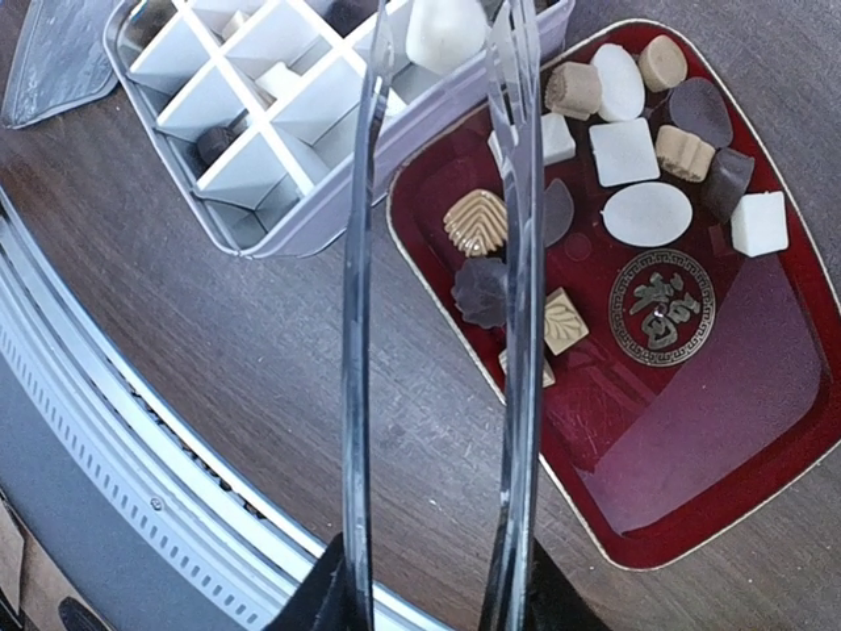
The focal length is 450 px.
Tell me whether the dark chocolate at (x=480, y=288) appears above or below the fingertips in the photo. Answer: above
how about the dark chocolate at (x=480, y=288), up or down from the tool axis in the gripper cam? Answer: up
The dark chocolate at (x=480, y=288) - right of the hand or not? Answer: yes
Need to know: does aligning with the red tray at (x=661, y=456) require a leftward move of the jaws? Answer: no
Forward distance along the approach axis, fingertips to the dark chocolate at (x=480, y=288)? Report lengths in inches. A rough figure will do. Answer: 4
